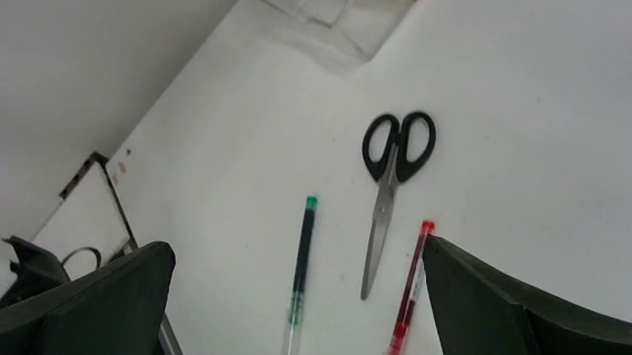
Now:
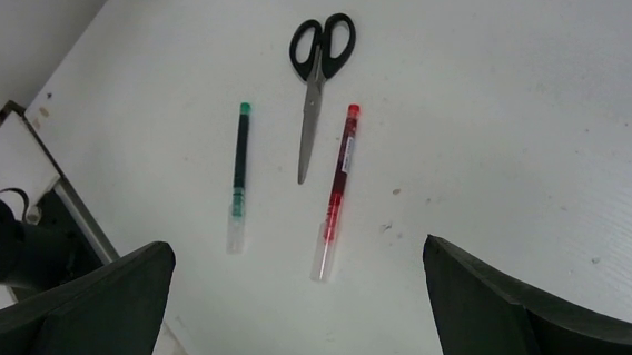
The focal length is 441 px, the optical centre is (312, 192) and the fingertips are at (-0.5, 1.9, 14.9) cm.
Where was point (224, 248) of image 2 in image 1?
out of view
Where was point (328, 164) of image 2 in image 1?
[396, 283]
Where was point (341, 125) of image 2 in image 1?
[412, 241]
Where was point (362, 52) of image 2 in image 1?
[440, 158]
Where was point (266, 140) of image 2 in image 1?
[330, 242]
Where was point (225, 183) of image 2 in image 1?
[284, 281]
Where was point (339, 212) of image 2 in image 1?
[403, 346]
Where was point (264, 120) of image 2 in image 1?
[330, 218]
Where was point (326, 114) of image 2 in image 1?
[397, 224]
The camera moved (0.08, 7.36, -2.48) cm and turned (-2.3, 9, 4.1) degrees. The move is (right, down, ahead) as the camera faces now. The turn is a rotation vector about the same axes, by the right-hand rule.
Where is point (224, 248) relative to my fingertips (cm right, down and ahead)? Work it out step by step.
In image 1: out of view, so can't triangulate
Estimated depth ~ 37.5 cm
Right of the camera = (x - centre x) * depth / focal length = (224 - 312) * 37.5 / 441 = -7.5 cm
Down from the camera = (y - centre y) * depth / focal length = (248 - 192) * 37.5 / 441 = 4.8 cm
From the fingertips = (right, down, depth) - fingertips = (-7.5, 4.8, 37.5) - (-0.5, 1.9, 14.9) = (-7.0, 2.9, 22.6) cm
Would closing now pinch that exact spot? no
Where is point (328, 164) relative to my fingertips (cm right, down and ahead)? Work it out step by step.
In image 1: (396, 283)
Lens distortion: small
With the camera's turn undone = (396, 283) rotated by (2.3, -9, -4.1) degrees = (331, 260)
Disparity in y = 260 - 164 = 96 px
Pixels from centre = 260 - 192 = 68 px
Depth = (focal length * move down - pixels from centre * move ahead) / disparity = (441 * 7.36 - 68 * (-2.48)) / 96 = (3245.76 - (-168.64)) / 96 = 3414.4 / 96 = 35.6 cm
Right of the camera = (x - centre x) * depth / focal length = (328 - 312) * 35.6 / 441 = 1.3 cm
Down from the camera = (y - centre y) * depth / focal length = (164 - 192) * 35.6 / 441 = -2.3 cm
From the fingertips = (right, down, depth) - fingertips = (1.3, -2.3, 35.6) - (-0.5, 1.9, 14.9) = (1.8, -4.2, 20.7) cm
Would closing now pinch that exact spot? no
